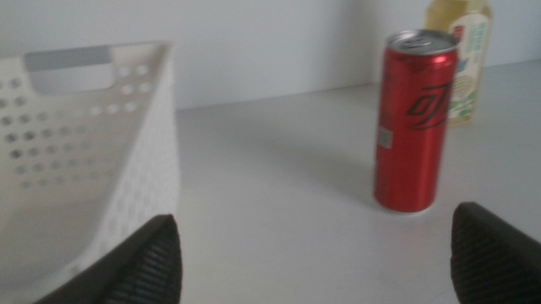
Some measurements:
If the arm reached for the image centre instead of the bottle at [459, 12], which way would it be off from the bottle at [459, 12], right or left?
Left
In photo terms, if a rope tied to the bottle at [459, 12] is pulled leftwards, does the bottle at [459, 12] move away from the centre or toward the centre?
Toward the centre
